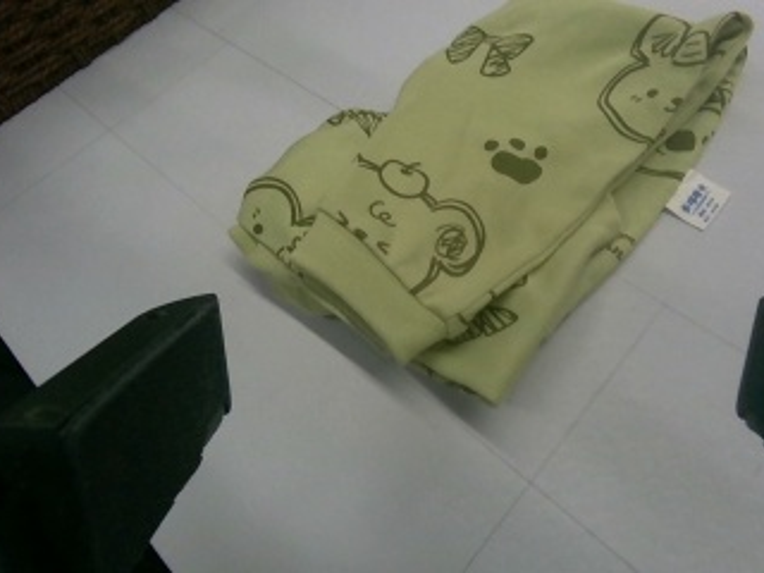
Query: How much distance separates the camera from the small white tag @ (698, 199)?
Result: ~9.2 inches
